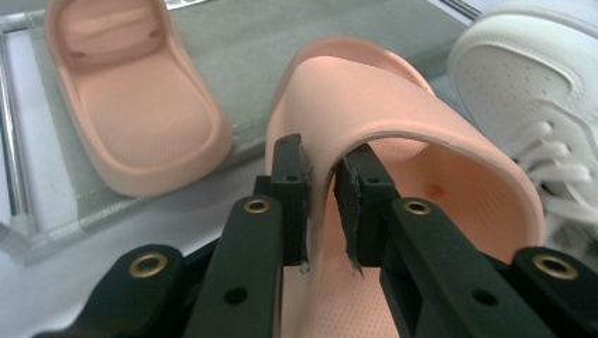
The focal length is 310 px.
Query: Can you estimate how far the point at x=552, y=35 is from the point at x=374, y=261, in cm?
Result: 17.1
Query: Work out how far the point at x=387, y=261 is from the point at x=38, y=28. Report lengths in cm.
Result: 39.1
Query: Looking at this photo, what's the depth of the point at x=93, y=162, in cm?
Result: 18.9
Query: How much depth separates the point at x=374, y=261 from the point at x=521, y=166, in cm?
Result: 10.4
Query: Could you work out the distance between the point at x=521, y=166 and the point at x=93, y=162, in cm?
Result: 26.6
Query: Tell me how far into the scene the point at x=552, y=35 sits, measured from the camera. Report lengths in cm.
Result: 16.4
Query: Camera-to-point at x=387, y=261 range, in cm?
Result: 8.1
